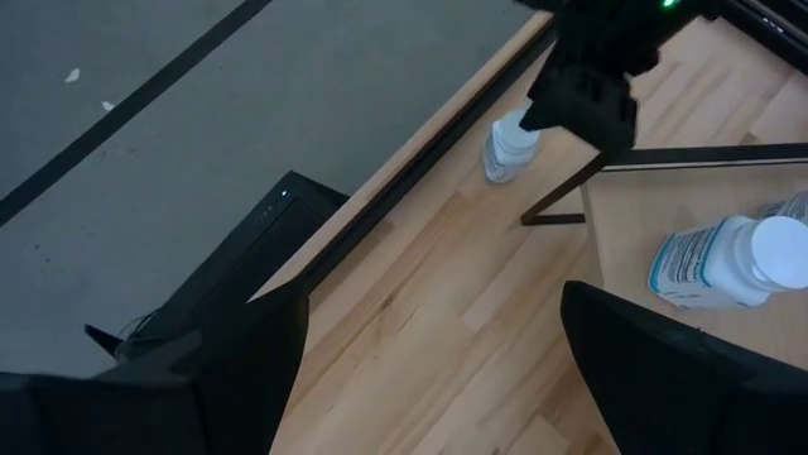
**With pixel columns counted from the left edge, is the centre column minus the white cap at pixel <773, 247>'s column negative or positive?**
negative

**To get the white cap at pixel <773, 247> out of the picture by the shortest sideways route, do I slide it right or left?**
right

